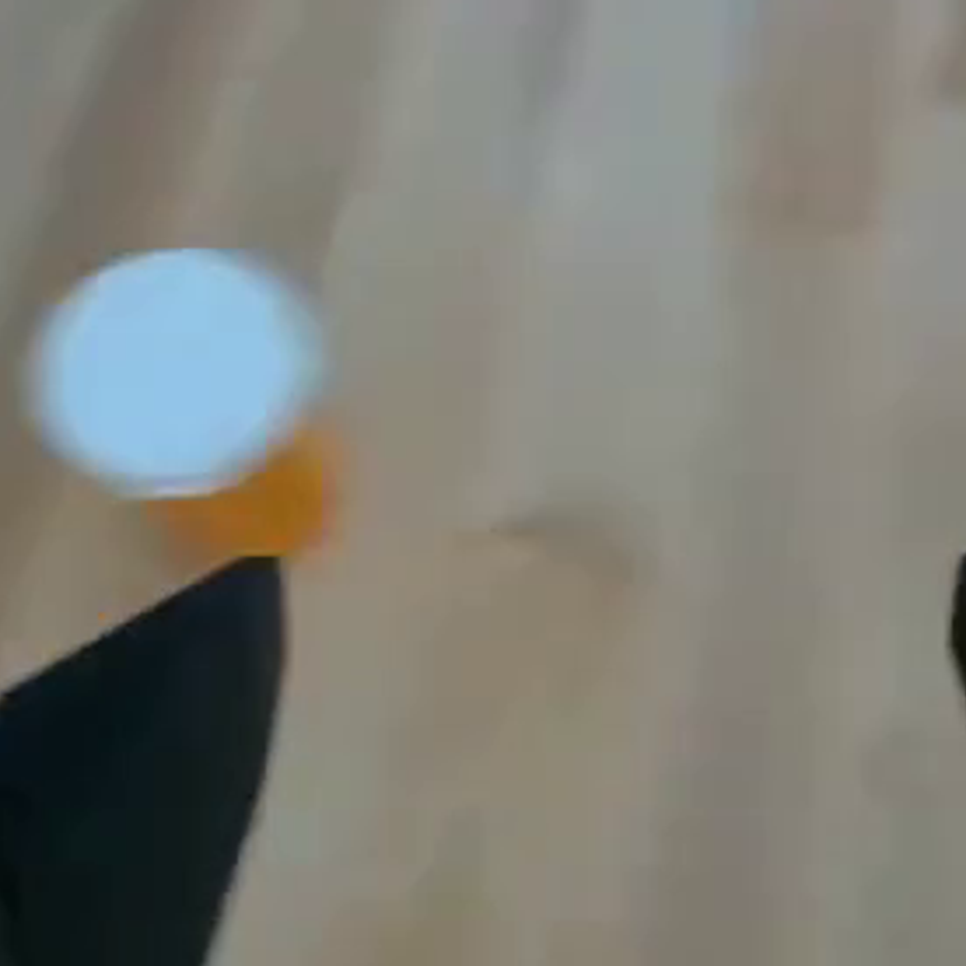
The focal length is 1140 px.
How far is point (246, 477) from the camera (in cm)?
20.3
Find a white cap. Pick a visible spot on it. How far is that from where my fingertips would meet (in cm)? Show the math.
Where the fingertips would meet: pixel (649, 619), depth ≈ 10.9 cm
White cap: pixel (176, 355), depth ≈ 20.2 cm
Ahead = object depth − fingertip depth = 20.2 − 10.9 = 9.3 cm
Right of the fingertips ≈ -7.5 cm
Down from the fingertips ≈ -3.1 cm
Distance = √(ahead² + right² + down²) = √(9.3² + (-7.5)² + (-3.1)²) = 12.3 cm
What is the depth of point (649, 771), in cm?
23.6
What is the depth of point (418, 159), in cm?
29.6
